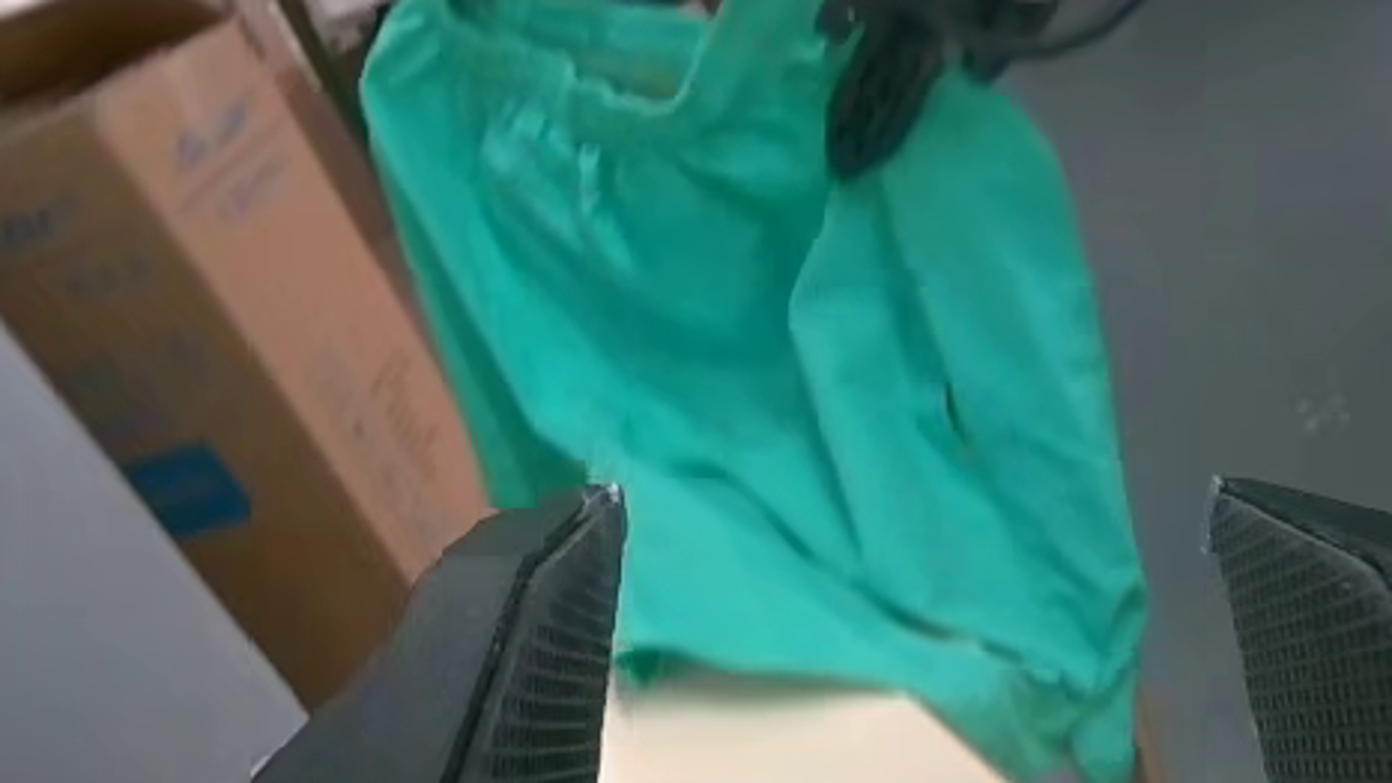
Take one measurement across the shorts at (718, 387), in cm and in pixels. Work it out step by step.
True size: about 23.3 cm
Edges: (475, 448), (1095, 293)
Size in the image = sqrt((1095 - 475)^2 + (448 - 293)^2) = 639 px
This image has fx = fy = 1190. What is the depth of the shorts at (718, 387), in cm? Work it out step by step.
Depth = focal length * true size / size in the image = 1190 * 23.3 / 639 = 43.4 cm
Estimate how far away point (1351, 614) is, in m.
0.081
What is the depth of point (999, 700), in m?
0.393
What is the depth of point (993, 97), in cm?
40.6
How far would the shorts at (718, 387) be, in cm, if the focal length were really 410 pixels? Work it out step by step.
Depth = focal length * true size / size in the image = 410 * 23.3 / 639 = 14.9 cm
